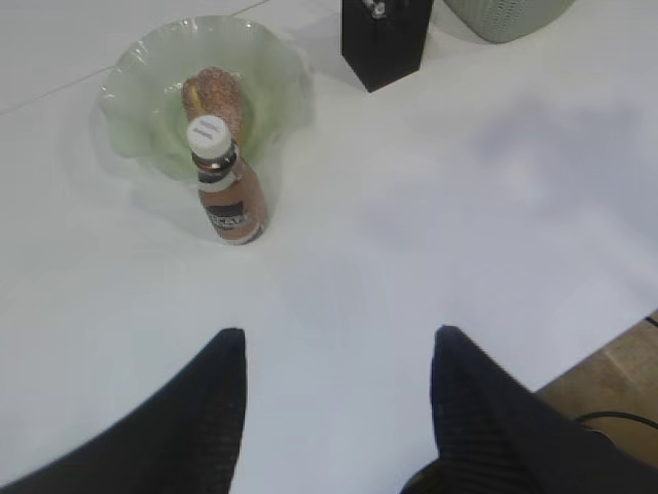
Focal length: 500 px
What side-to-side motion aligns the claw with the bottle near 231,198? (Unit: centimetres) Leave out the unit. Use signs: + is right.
-9.1
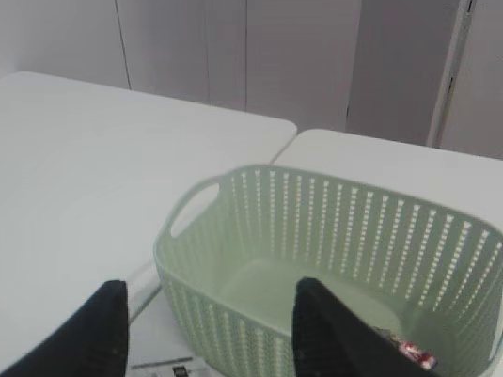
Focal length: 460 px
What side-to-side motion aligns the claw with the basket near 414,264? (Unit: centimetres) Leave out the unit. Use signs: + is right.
15.9
